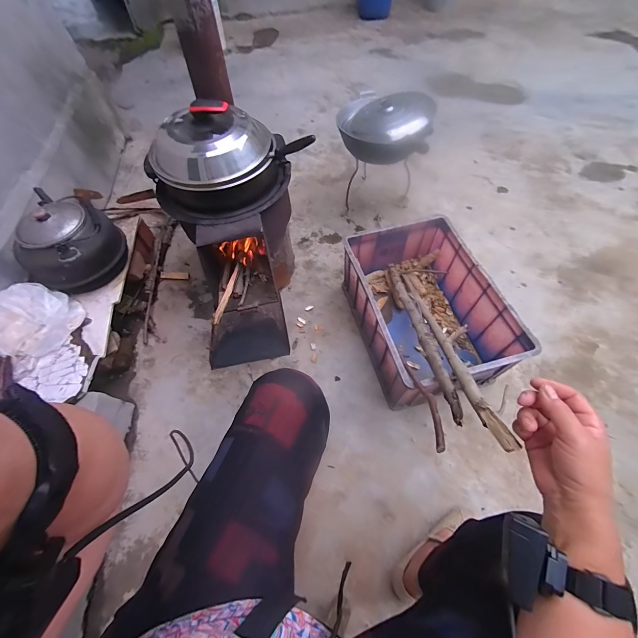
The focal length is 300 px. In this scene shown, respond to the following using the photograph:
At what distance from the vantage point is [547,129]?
150.7 cm

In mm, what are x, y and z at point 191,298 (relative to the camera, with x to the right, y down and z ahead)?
(-474, -75, 1111)

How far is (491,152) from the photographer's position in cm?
140.8

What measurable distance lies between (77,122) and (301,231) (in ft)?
3.56

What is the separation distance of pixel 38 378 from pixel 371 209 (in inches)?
48.80

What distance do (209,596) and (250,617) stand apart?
6.1cm

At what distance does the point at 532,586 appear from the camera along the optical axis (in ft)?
0.90

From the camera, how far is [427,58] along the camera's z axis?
2.01 metres

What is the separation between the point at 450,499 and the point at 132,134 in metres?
2.30

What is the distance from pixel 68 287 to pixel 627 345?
5.592 ft

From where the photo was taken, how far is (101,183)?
4.482 ft

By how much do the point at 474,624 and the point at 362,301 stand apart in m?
0.71

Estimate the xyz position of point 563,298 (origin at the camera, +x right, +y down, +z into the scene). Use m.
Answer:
(0.840, -0.069, 1.031)

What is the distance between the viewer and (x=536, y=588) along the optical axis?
27.4 cm

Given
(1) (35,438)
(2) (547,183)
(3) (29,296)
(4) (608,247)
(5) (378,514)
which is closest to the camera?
(1) (35,438)

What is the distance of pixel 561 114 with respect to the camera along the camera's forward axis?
160.1cm

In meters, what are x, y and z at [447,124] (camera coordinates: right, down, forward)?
(0.676, -1.023, 1.579)

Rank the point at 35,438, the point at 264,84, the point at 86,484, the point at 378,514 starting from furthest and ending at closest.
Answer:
the point at 264,84 > the point at 378,514 > the point at 86,484 > the point at 35,438

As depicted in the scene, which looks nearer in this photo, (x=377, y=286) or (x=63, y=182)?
(x=377, y=286)

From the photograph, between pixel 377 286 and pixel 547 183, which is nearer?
pixel 377 286

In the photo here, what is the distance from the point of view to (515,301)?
40.62 inches

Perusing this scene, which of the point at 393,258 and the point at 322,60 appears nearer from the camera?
the point at 393,258

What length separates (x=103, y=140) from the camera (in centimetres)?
144.4
